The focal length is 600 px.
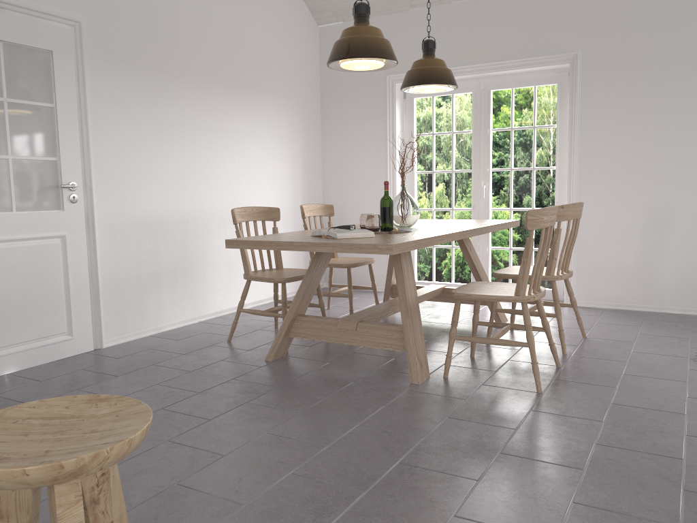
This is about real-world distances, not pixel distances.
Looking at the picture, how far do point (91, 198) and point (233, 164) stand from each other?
4.62ft

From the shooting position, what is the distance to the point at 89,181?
3.83 meters

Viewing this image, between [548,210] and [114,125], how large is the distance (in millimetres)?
2797

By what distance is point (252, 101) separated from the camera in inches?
205

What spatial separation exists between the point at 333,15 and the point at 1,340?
4160 mm

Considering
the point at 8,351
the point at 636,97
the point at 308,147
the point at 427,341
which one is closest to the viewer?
the point at 8,351

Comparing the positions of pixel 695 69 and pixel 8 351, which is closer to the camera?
pixel 8 351

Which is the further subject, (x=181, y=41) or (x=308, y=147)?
(x=308, y=147)

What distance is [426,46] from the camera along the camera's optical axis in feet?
14.0

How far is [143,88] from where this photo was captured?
13.7ft

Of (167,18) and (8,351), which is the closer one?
(8,351)

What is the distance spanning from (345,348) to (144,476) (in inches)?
73.1

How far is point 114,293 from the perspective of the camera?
4.03m

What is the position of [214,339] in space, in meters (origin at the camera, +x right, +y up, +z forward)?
(-0.92, -0.54, 4.15)

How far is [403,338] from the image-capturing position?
10.7 ft

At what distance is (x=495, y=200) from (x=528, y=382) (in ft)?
9.01

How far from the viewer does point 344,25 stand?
589cm

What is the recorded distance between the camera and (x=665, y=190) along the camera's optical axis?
15.3 ft

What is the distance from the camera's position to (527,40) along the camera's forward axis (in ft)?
16.6

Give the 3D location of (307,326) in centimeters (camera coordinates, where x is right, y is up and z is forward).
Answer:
(-24, -38, 357)

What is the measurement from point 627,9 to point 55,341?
474cm

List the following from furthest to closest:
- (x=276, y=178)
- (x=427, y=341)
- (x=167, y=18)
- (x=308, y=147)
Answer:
(x=308, y=147) → (x=276, y=178) → (x=167, y=18) → (x=427, y=341)

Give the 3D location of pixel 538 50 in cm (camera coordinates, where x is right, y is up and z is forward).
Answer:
(158, 175, 502)
